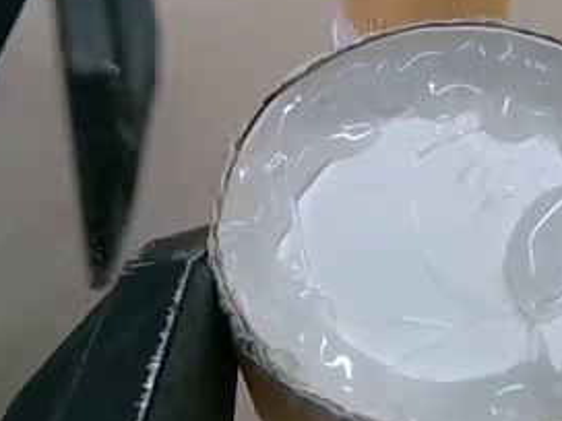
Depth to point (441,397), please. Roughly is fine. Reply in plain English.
The camera is 3 inches from point (441,397).
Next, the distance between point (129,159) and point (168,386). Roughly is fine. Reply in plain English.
~2 inches
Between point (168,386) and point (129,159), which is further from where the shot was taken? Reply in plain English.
Point (129,159), by depth.
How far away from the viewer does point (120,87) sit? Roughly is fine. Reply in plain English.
Roughly 5 inches from the viewpoint.
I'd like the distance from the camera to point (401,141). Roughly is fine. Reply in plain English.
4 inches or so.
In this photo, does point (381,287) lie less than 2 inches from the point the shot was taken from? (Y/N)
N
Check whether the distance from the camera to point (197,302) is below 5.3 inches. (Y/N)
Y
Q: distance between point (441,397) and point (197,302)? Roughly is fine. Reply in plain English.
I'd say 1 inch.
